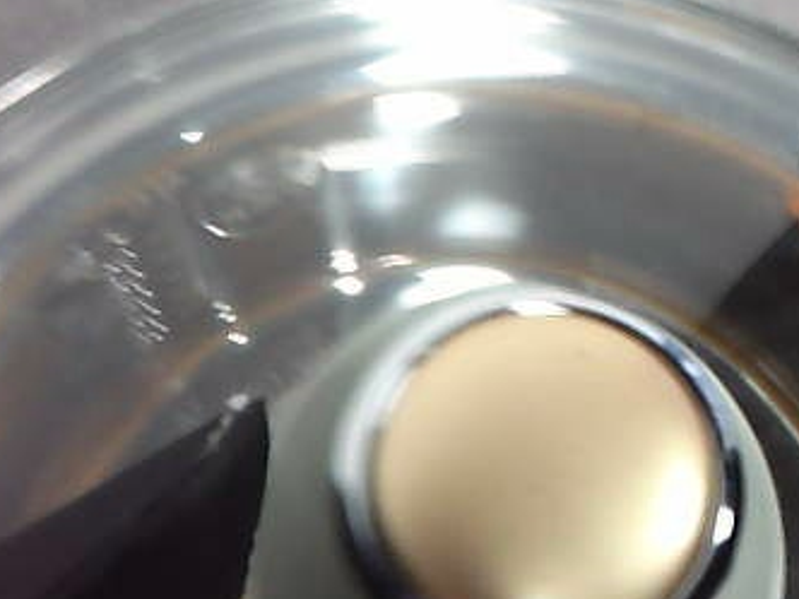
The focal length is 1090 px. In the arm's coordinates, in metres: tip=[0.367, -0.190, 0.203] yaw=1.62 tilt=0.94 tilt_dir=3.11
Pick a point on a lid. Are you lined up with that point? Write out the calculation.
Lid: at (571, 258)
Going straight down, the gripper lands at: (564, 431)
Error right in the image ~ 0.011 m
Error up in the image ~ 0.074 m
Image right, in the arm's axes = (cos(yaw), sin(yaw)) = (cos(1.62), sin(1.62)) = (-0.049, 0.999)
Image up, in the arm's axes = (-sin(yaw), cos(yaw)) = (-0.999, -0.049)
Move = error right * image right + error up * image up = 0.011 * (-0.049, 0.999) + 0.074 * (-0.999, -0.049) = (-0.074, 0.007) m
Goal = tip + move = (0.367, -0.190) + (-0.074, 0.007) = (0.293, -0.183) m
Distance to move = sqrt((-0.074)**2 + 0.007**2) = 0.074 m
Lined up (within 0.02 m)? 0.074 >= 0.02, so no
